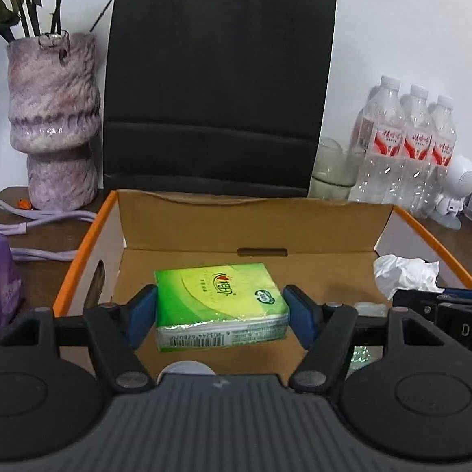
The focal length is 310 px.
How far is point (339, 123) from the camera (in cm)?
44.2
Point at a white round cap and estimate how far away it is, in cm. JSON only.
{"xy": [446, 102], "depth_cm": 38.1}
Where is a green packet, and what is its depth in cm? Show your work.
Location: (225, 305)
Edge pixels: (156, 311), (284, 301)
Size in the image = sqrt((284 - 156)^2 + (311 - 301)^2) = 128 px
Real size: about 5.9 cm
Distance from the camera = focal length * real size / size in the image = 310 * 5.9 / 128 = 14.3 cm
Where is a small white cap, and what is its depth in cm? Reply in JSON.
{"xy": [388, 81], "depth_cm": 37.3}
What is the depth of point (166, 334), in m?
0.12
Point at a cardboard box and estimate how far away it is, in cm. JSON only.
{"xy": [322, 247], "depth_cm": 34.4}
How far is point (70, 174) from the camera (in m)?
0.36
